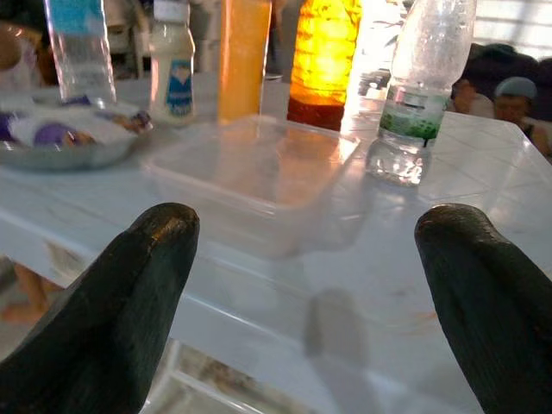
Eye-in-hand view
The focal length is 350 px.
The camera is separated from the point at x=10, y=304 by 105.4 cm.
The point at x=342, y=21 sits 34.7 cm from the camera.
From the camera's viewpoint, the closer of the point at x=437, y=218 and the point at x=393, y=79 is the point at x=437, y=218.
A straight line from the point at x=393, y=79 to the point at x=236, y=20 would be 18.0 cm long.
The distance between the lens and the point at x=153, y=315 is 7.2 cm.
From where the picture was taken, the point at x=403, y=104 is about 33.0 cm away.
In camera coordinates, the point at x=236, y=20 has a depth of 37.6 cm.
